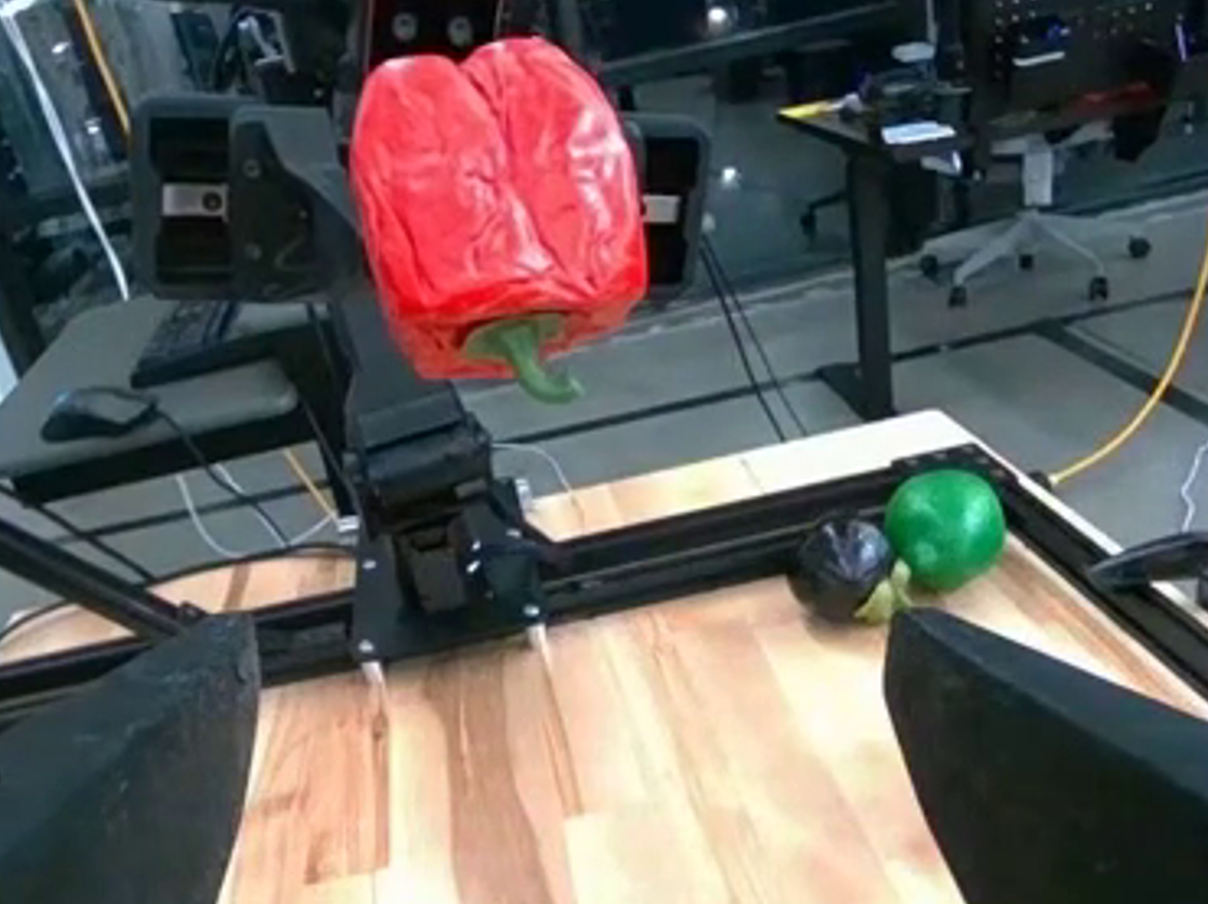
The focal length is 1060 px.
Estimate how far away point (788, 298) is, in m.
3.730
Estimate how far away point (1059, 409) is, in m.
2.631
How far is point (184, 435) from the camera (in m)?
1.005
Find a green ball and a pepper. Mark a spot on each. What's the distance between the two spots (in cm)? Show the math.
Green ball: pixel (941, 523), depth ≈ 60.8 cm
Pepper: pixel (491, 158), depth ≈ 25.1 cm
Difference in the image plane ≈ 28.2 cm
Depth difference = 60.8 - 25.1 = 35.7 cm
Total distance = √(difference in the image plane² + depth difference²) = √(28.2² + 35.7²) = 45.5 cm
